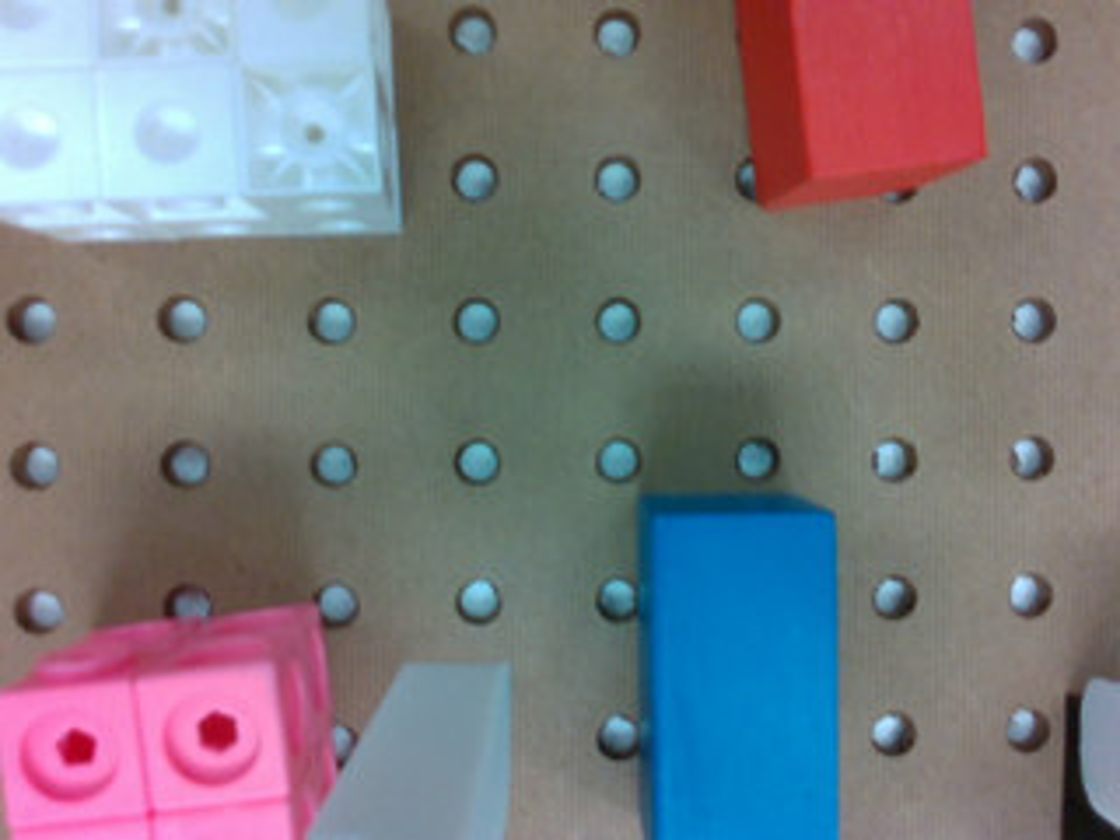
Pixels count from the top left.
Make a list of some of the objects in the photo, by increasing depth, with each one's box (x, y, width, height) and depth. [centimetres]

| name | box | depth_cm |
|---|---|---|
| white plastic cube | [0, 0, 402, 242] | 14.6 |
| red block | [136, 606, 193, 206] | 14.9 |
| red block | [0, 623, 186, 207] | 15.0 |
| pink plastic cube | [0, 606, 336, 234] | 15.3 |
| red block | [738, 0, 249, 210] | 15.9 |
| blue block | [640, 497, 200, 343] | 16.1 |

